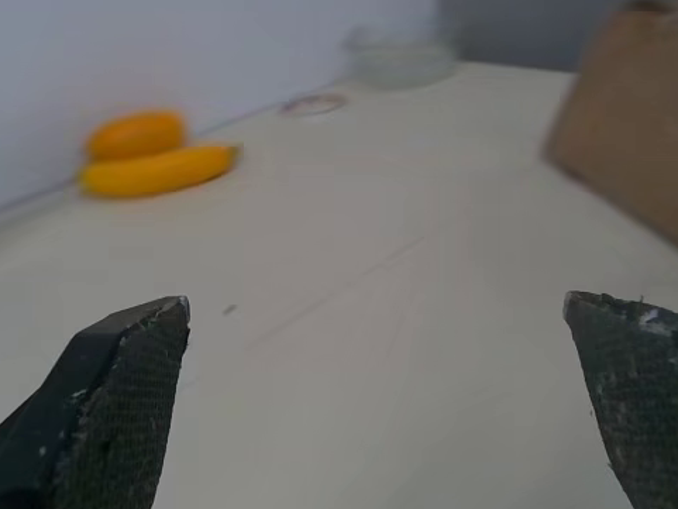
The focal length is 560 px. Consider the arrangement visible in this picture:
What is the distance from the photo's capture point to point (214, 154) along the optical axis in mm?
574

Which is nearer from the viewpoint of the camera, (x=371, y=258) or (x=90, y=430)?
(x=90, y=430)

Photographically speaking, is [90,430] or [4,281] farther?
[4,281]

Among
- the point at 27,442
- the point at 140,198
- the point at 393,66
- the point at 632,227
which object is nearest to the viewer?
the point at 27,442

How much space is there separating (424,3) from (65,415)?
966 millimetres

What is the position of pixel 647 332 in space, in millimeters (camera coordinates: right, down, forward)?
(43, 11, 77)

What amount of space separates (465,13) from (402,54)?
8.02 inches

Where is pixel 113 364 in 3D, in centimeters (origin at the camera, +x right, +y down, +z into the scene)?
(-2.9, 1.4, 7.0)

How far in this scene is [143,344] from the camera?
0.265ft

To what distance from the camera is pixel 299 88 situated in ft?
2.64

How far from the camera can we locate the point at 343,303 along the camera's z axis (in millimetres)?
359

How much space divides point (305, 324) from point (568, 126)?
0.28m

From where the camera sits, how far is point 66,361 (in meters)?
0.07

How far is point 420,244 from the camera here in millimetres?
410

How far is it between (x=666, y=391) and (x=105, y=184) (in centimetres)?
56.6

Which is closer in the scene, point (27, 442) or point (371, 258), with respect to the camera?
point (27, 442)

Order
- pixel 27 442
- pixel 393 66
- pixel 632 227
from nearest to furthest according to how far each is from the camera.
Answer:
1. pixel 27 442
2. pixel 632 227
3. pixel 393 66

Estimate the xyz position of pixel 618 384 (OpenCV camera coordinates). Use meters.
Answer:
(0.043, 0.020, 0.085)

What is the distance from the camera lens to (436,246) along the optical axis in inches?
15.95

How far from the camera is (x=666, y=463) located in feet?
0.24

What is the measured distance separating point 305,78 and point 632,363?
0.78m

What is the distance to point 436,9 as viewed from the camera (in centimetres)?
92.9

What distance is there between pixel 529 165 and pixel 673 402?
45.8cm
